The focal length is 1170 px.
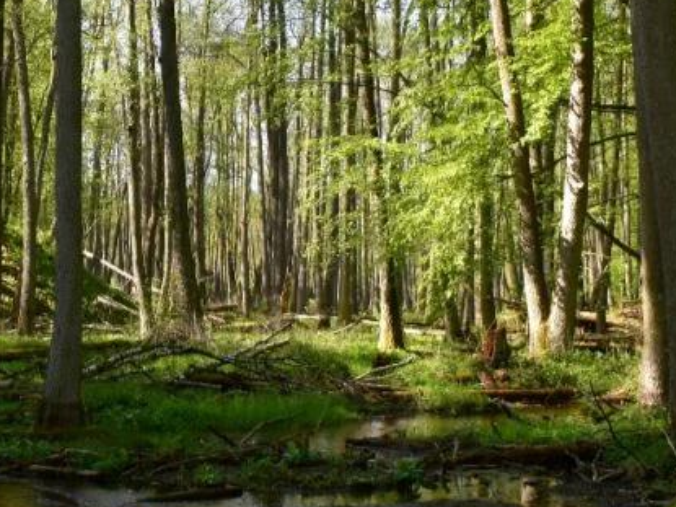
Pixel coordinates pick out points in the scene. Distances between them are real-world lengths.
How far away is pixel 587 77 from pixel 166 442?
29.2 ft

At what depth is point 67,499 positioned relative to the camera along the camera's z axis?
11.8 meters

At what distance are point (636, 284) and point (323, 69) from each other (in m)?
13.9

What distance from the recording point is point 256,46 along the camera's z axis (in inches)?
1320

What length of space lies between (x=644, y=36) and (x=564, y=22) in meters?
6.92

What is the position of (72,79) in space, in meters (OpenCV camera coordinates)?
(-3.14, -2.09, 13.79)

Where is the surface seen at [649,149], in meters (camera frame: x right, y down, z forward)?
(2.96, -0.99, 12.47)

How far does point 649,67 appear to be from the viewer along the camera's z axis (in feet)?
40.3

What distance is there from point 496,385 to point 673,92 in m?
8.06

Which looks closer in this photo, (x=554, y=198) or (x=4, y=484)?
(x=4, y=484)

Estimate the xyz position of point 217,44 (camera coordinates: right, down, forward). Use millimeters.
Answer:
(-4185, -7130, 40717)

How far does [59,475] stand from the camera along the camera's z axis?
12653mm

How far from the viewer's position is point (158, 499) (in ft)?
38.5

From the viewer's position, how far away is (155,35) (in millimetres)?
32970

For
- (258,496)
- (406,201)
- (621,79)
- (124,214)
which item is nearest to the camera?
(258,496)

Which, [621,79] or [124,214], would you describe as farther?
[124,214]

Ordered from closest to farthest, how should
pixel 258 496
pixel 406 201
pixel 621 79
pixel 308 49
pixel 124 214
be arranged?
pixel 258 496 → pixel 406 201 → pixel 308 49 → pixel 621 79 → pixel 124 214

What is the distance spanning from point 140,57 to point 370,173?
51.6 ft

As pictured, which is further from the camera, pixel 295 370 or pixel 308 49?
pixel 308 49

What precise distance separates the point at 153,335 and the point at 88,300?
1458 centimetres

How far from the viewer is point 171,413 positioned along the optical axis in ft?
51.9

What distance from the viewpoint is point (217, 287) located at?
57.1m

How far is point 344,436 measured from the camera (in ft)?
53.6
